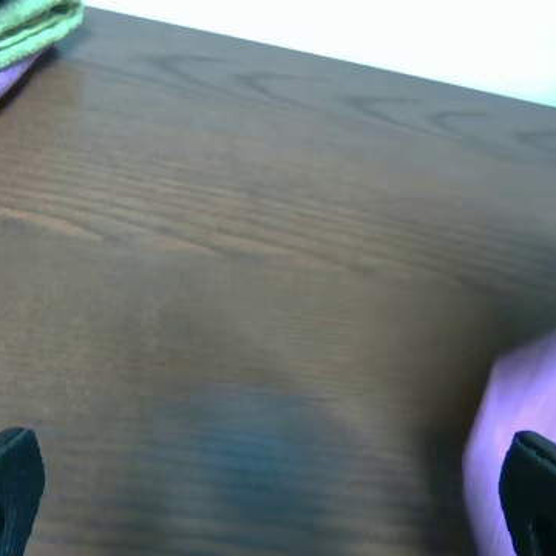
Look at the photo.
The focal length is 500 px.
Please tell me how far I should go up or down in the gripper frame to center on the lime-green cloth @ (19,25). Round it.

up: 8 centimetres

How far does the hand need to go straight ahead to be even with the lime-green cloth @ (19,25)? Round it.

36 centimetres

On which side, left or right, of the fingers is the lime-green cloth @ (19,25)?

left

